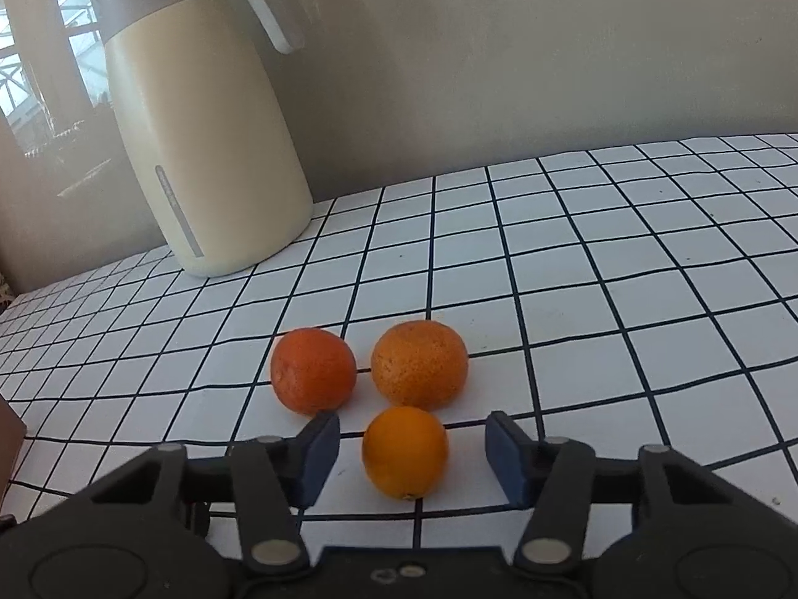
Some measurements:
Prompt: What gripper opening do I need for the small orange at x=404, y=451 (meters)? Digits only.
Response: 0.03

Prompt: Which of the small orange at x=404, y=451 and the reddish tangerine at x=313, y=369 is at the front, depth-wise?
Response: small orange

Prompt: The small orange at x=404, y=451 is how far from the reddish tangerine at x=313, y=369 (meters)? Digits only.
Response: 0.06

